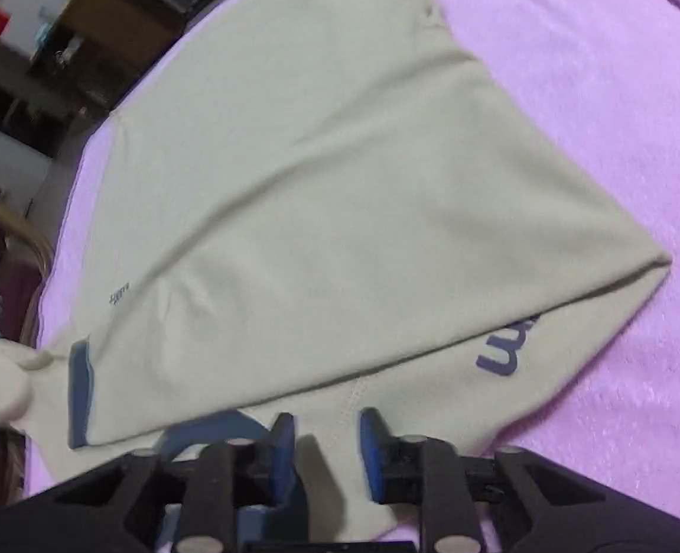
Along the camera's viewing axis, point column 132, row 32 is 1864 mm out.
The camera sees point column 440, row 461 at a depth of 85 mm.
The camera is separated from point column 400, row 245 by 192 mm.
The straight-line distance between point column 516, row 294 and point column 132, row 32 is 2442 mm.
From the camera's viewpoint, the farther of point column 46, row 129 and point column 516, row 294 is point column 46, row 129.
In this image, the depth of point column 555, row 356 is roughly 133 mm.
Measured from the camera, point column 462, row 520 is 60 mm away.
